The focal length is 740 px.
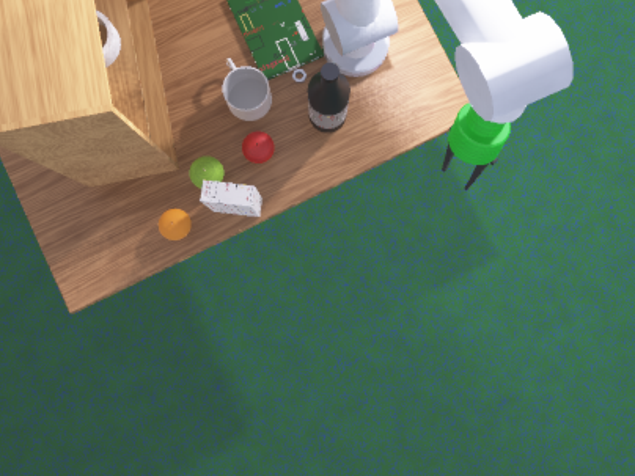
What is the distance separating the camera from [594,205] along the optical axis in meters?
2.385

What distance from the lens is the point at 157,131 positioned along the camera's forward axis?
4.826 ft

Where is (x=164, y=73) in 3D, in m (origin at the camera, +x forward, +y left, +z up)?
(1.489, 0.307, 0.332)

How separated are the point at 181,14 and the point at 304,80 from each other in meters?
0.285

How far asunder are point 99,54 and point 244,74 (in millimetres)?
479

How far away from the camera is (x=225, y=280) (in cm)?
236.9

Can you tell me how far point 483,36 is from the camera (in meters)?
0.866

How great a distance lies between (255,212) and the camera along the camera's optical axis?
4.559 feet

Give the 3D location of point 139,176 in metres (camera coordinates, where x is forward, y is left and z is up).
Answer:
(1.466, 0.345, 0.121)

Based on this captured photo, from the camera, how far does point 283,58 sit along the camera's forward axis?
1.477 meters

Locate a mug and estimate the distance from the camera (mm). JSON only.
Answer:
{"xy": [247, 91], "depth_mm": 1482}

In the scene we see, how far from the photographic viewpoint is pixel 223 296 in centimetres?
236.6

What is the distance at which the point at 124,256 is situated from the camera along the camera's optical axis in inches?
57.63

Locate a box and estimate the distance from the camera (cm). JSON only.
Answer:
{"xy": [231, 198], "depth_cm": 128.9}

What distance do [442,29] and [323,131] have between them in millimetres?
1152
